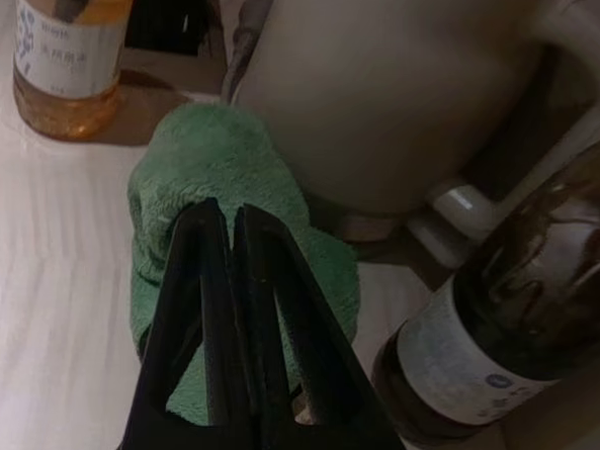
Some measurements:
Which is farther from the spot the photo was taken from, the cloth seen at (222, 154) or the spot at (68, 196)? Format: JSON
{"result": "spot at (68, 196)"}

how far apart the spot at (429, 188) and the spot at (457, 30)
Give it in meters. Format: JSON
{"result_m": 0.100}

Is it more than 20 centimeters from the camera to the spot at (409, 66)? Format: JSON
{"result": true}

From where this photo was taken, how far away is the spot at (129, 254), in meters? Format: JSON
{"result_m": 0.363}

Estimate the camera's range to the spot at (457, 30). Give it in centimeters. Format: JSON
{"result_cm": 29.9}

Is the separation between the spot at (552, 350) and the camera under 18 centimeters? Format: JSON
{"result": false}

